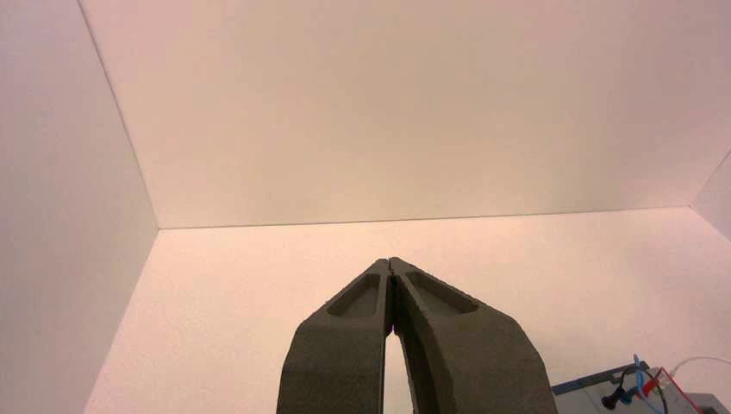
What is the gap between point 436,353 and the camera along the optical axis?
79 millimetres

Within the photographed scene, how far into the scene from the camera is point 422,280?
114mm

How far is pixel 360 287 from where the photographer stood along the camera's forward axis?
108 millimetres

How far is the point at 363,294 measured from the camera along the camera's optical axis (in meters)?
0.103

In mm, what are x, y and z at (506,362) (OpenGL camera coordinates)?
(27, -30, -71)

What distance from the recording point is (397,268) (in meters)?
0.126

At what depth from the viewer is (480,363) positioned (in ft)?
0.232

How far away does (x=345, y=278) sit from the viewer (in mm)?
617

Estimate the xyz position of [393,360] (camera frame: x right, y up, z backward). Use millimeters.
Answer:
(40, -209, -511)

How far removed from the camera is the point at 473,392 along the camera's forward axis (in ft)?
0.223

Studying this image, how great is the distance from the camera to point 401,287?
114 mm

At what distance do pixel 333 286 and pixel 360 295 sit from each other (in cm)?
51.1

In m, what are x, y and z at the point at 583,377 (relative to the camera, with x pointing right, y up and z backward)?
(0.285, -0.220, -0.482)

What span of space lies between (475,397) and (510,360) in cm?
1.0
